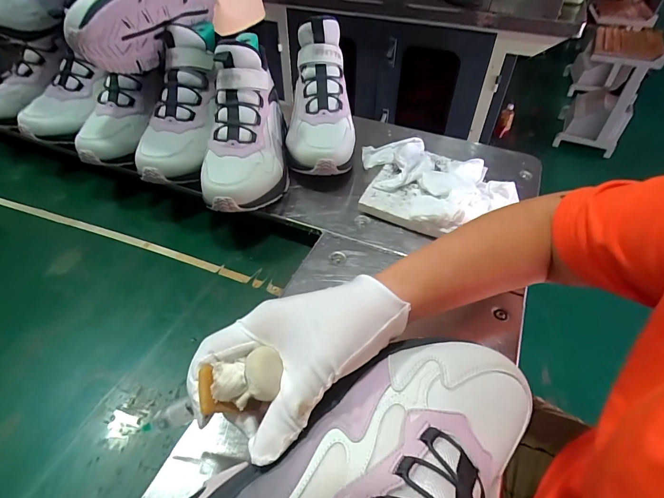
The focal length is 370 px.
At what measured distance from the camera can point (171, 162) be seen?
46.7 centimetres

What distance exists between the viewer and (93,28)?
0.399 metres

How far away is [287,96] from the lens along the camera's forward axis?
6.301 feet

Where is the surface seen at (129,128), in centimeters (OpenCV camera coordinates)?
(-28.0, -16.7, 51.8)

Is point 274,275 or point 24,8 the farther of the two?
point 24,8

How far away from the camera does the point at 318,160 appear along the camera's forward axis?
0.479m

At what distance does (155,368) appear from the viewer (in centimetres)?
37.2

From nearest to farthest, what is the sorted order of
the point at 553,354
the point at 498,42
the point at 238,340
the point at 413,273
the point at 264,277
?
the point at 238,340
the point at 413,273
the point at 264,277
the point at 553,354
the point at 498,42

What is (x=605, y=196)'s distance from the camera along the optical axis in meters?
0.285

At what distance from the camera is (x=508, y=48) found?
1.295 metres

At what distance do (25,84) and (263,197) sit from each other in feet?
1.532

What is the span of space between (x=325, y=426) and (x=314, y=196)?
341 mm

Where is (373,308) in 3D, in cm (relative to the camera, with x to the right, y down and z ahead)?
(2.6, 3.7, 23.1)

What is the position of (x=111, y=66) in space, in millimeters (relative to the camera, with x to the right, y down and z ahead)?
(-261, -215, 442)

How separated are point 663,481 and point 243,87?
1.641 feet

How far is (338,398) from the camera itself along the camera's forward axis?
0.760ft

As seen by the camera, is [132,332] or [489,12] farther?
[489,12]

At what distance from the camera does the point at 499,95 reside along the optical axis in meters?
1.477

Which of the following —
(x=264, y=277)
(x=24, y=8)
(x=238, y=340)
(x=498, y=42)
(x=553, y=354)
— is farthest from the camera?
(x=498, y=42)

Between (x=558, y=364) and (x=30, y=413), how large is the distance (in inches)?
46.22

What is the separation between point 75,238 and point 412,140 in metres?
0.482

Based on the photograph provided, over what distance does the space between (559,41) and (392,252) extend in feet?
4.399

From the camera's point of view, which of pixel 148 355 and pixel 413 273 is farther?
pixel 148 355
